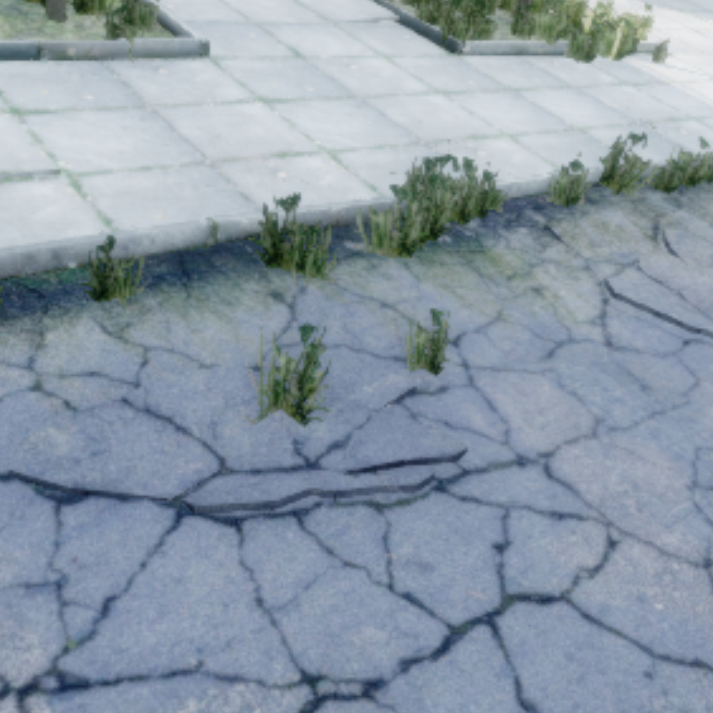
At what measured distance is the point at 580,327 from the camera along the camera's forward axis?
5075 mm

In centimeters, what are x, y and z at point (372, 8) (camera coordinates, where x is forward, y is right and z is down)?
(1010, 25, -411)

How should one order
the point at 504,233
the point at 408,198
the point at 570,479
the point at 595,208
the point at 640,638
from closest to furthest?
the point at 640,638, the point at 570,479, the point at 408,198, the point at 504,233, the point at 595,208

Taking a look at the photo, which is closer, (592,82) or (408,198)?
(408,198)

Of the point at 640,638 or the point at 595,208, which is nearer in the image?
the point at 640,638

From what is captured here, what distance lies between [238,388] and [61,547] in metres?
1.18

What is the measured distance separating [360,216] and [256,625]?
299cm

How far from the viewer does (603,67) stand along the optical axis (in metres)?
10.3

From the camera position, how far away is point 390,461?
372 centimetres

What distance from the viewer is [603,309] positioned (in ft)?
17.4

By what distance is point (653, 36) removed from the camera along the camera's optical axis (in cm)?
1157

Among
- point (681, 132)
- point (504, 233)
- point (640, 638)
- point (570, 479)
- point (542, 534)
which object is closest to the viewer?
point (640, 638)

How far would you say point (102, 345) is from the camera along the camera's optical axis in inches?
164

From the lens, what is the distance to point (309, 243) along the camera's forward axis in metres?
4.95

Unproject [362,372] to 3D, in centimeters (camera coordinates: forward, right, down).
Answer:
(424, 5, 10)

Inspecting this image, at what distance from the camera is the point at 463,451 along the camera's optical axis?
3.79 meters

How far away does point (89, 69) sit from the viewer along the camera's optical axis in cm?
708

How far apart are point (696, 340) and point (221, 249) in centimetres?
311

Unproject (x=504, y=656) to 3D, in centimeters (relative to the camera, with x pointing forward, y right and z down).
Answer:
(299, 58, 116)

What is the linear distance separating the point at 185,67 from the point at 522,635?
241 inches

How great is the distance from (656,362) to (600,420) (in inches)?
33.0

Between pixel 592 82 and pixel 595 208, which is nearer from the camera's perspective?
pixel 595 208

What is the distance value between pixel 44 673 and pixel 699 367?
13.2 feet
